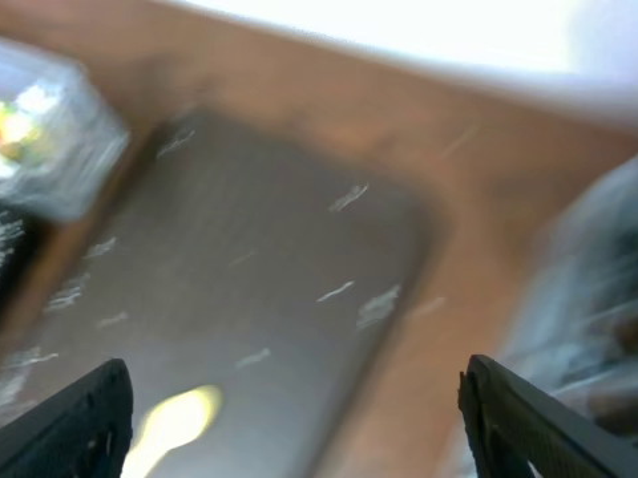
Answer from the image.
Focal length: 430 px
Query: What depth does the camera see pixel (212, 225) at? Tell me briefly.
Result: Looks like 39.6 centimeters.
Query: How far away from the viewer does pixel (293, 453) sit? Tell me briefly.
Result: Looks like 32.5 centimeters.
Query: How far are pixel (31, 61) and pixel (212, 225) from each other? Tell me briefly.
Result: Around 22.6 centimeters.
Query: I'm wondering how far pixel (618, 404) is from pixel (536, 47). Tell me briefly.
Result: Approximately 26.9 centimeters.
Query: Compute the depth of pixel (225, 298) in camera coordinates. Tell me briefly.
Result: About 37.2 centimeters from the camera.
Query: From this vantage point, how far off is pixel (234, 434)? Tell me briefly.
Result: Close to 33.5 centimeters.
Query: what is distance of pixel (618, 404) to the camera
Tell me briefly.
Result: 29.4 centimeters.
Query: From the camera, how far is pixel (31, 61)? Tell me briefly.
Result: 37.8 centimeters from the camera.
